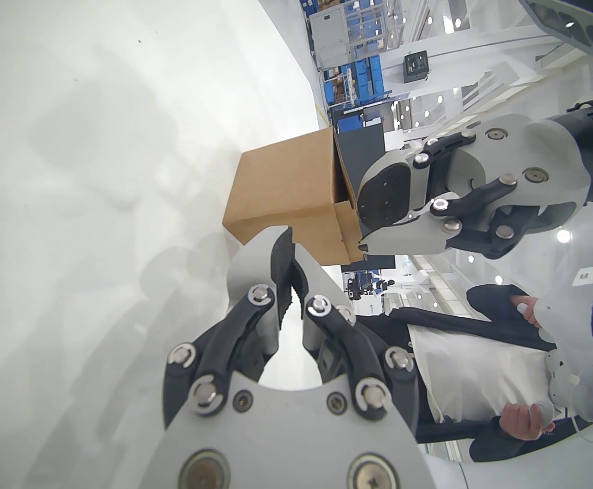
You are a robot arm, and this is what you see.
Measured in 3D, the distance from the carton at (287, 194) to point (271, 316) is 84 mm.
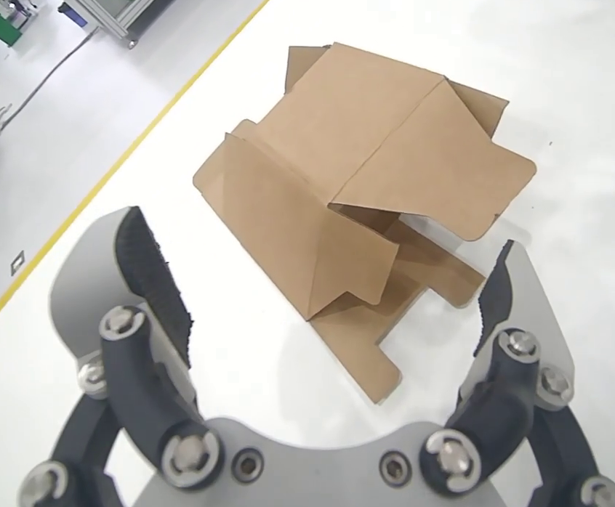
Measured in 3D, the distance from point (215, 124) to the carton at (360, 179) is 232 mm.
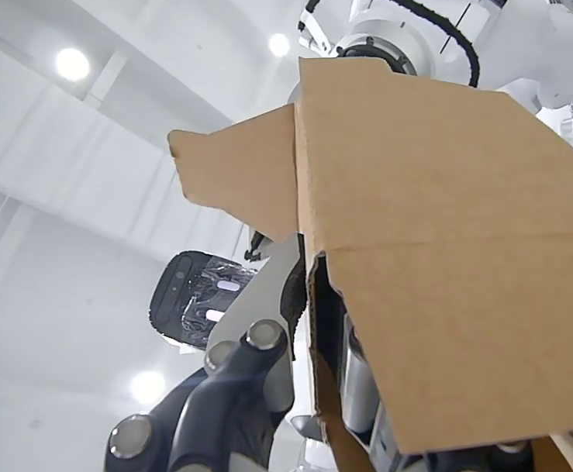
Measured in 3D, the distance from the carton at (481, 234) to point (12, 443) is 5145 mm.
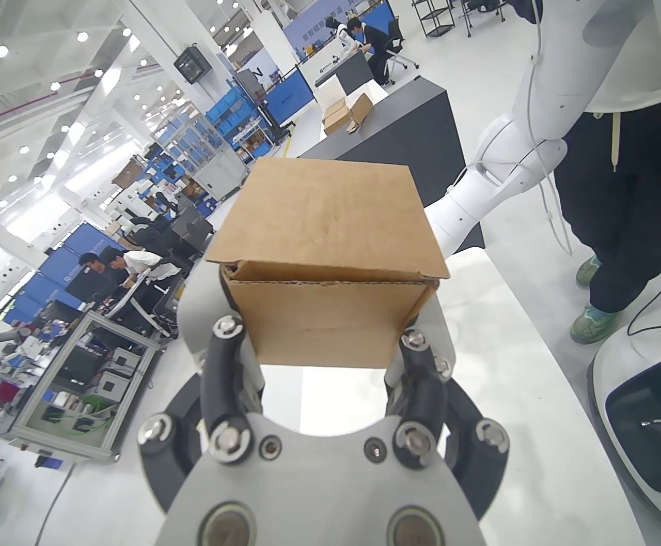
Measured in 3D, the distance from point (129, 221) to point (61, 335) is 2026 mm.
